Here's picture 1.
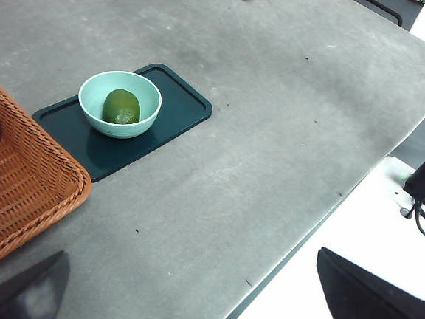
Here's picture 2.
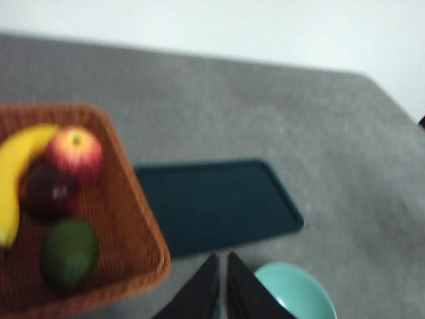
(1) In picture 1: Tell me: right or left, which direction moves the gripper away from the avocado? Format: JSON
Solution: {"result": "right"}
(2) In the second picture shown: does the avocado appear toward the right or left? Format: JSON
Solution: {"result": "left"}
